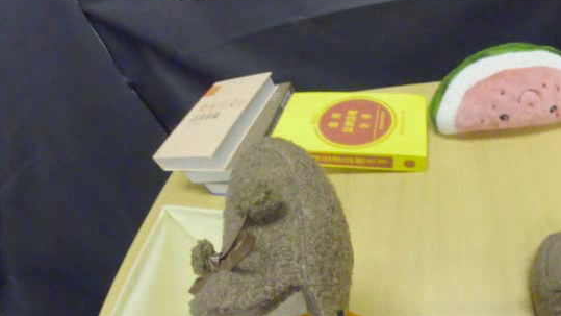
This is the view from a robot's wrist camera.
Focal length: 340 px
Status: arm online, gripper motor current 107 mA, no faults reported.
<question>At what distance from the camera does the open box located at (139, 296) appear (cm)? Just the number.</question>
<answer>34.4</answer>
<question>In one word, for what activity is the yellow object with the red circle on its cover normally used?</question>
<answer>Reading</answer>
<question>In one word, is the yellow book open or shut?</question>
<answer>Shut</answer>
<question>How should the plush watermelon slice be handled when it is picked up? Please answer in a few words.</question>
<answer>Grasp its soft sides gently.</answer>
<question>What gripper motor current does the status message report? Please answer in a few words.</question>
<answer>107 mA</answer>
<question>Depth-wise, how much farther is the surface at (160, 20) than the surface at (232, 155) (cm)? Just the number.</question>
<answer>25.4</answer>
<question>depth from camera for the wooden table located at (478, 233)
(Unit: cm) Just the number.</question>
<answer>38.0</answer>
